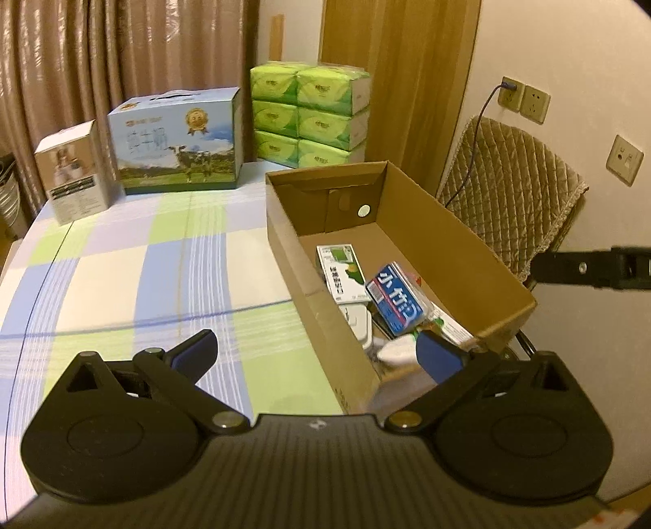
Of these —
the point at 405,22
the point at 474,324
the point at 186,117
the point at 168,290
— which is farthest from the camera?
the point at 405,22

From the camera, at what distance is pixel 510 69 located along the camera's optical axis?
24.08 inches

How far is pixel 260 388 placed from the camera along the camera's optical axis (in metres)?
0.323

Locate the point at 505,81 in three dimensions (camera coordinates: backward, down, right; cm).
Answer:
(-62.7, -50.1, 52.9)

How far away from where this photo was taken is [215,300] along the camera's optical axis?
41.3 centimetres

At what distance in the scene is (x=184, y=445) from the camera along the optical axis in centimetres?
4.9

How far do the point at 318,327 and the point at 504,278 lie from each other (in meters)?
0.226

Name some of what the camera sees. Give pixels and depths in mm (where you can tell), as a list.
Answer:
- green-white carton [340,269]: 432 mm
- small white box [75,175]: 462 mm
- cow-printed milk carton box [179,143]: 542 mm
- checked table [143,261]: 455 mm
- blue packet [397,301]: 361 mm
- white plug adapter [358,322]

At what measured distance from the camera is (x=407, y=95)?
0.754 meters

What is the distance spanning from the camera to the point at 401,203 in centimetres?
48.9

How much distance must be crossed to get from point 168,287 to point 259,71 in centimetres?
51.1

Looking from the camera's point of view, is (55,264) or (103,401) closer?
(103,401)

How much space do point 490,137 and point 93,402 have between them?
0.939 m

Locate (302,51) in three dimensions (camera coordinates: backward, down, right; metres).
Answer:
(-0.691, -0.568, -0.041)

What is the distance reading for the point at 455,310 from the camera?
410 millimetres

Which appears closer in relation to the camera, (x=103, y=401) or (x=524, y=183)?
(x=103, y=401)

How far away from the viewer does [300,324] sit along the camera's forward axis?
1.306 feet

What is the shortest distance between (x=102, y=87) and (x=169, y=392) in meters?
1.550
